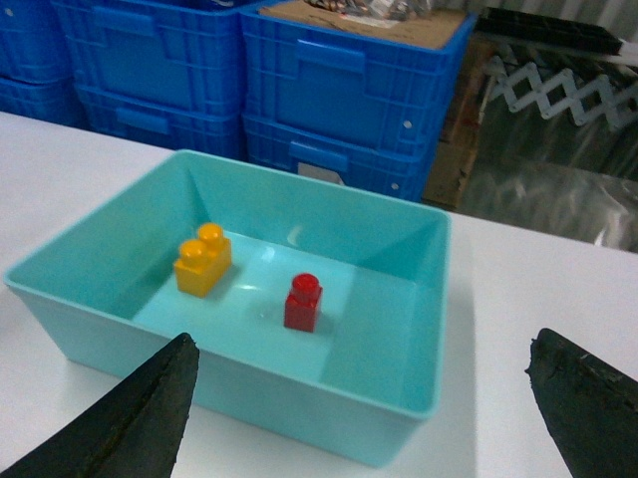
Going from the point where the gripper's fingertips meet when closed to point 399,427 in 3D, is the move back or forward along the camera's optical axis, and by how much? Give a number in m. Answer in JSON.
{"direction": "forward", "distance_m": 0.152}

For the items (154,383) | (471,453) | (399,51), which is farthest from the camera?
(399,51)

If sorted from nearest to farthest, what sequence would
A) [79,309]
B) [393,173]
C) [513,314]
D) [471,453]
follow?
[79,309]
[471,453]
[513,314]
[393,173]

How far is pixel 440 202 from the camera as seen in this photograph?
1.10 meters

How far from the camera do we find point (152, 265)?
449 mm

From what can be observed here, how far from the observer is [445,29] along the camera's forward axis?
0.69 m

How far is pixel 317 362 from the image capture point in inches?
14.84

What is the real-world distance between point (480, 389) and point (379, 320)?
11.7 cm

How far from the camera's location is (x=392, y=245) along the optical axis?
0.46m

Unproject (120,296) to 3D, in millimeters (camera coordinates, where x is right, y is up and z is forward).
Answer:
(-210, -49, 412)

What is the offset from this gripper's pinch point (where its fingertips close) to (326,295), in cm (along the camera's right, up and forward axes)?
(-0.7, -2.8, 34.2)

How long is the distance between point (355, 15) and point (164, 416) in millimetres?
781

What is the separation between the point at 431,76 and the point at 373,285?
1.010 feet

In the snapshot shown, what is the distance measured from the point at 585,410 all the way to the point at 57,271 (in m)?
0.37

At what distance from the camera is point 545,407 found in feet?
0.31

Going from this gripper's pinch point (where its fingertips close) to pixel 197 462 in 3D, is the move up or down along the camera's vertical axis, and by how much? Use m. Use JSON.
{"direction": "down", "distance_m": 0.138}

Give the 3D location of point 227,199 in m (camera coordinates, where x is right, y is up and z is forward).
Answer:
(-0.116, 0.059, 0.483)

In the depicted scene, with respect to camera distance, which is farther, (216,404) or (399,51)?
(399,51)

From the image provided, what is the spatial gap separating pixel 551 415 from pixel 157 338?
0.24m

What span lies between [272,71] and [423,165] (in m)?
0.32

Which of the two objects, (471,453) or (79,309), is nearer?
(79,309)

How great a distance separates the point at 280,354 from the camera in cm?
38.0

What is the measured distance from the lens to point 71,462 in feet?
0.20

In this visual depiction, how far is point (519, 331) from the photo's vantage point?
436 millimetres

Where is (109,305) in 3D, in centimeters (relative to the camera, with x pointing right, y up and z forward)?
(-21.4, -5.6, 39.9)

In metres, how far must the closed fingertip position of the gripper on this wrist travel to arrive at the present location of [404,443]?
0.21

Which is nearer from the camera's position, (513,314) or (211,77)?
(513,314)
